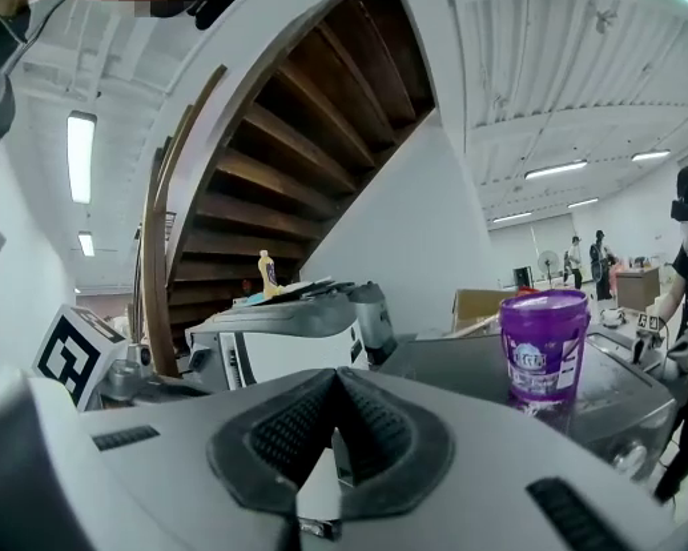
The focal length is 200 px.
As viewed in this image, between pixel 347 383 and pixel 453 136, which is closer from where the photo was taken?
pixel 347 383

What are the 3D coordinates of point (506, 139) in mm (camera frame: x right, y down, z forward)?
(1907, -1571, 1711)

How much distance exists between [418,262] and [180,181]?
212.5 centimetres

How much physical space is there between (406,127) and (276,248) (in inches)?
62.79

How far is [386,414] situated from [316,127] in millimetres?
1411

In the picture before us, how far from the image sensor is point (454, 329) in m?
0.877

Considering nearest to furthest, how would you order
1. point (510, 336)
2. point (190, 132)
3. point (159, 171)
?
point (510, 336) → point (190, 132) → point (159, 171)

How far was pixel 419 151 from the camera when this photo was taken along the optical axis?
5.046 ft

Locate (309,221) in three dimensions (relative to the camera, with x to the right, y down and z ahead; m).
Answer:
(-0.318, -0.498, 1.804)

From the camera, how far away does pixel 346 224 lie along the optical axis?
1.829 meters

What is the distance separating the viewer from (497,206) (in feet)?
13.231

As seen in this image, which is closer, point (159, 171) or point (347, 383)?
point (347, 383)

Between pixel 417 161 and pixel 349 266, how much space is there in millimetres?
1111

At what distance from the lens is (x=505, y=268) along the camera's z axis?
14.514 ft

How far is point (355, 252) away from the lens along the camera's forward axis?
1.803 metres

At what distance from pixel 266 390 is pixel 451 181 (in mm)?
1866

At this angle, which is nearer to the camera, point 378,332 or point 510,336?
point 510,336

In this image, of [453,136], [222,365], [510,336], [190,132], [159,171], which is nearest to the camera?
[510,336]

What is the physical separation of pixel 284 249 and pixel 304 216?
1.186 ft

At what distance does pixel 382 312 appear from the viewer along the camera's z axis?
1399 millimetres

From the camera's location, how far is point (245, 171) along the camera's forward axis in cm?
98.0

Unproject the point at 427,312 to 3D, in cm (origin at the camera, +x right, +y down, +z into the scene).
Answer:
(69.1, 30.2, 158.9)

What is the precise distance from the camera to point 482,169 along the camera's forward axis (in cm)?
270.6
